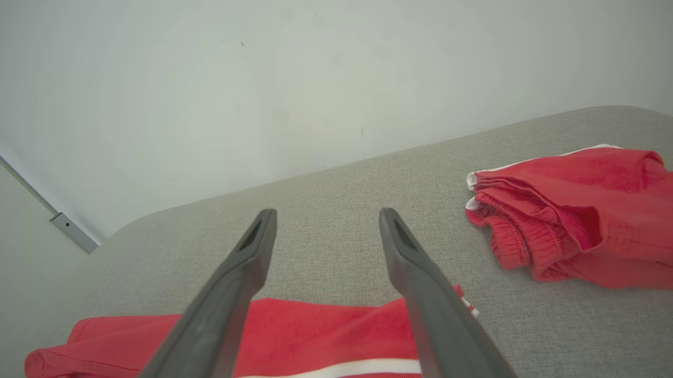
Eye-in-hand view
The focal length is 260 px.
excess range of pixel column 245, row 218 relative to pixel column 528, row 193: 19.8 centimeters
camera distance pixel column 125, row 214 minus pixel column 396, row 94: 31.5 centimeters
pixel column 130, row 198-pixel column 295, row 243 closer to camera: pixel column 295, row 243
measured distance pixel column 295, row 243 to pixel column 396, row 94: 38.2 centimeters
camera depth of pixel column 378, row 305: 20.8 centimeters
